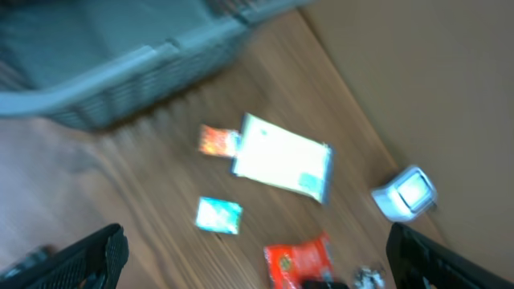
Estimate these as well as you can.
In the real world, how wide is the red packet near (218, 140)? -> Around 2.0 in, I'd say.
